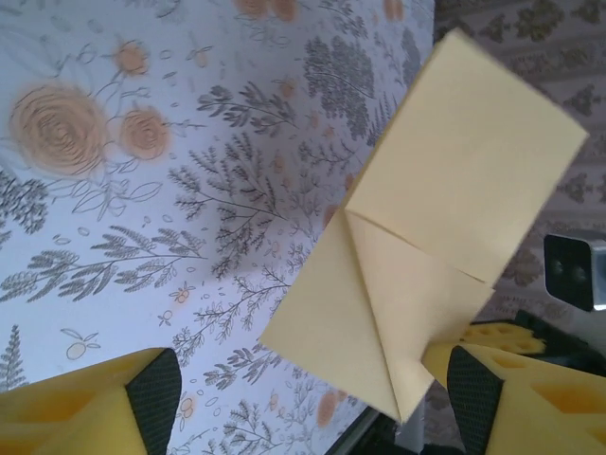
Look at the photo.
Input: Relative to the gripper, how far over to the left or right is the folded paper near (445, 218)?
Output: Right 72 millimetres
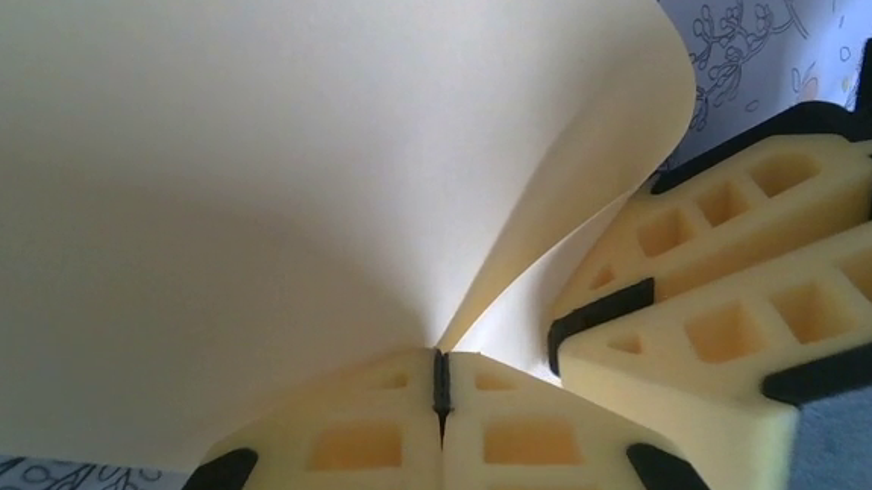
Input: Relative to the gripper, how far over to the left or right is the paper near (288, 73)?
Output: Left 19 millimetres
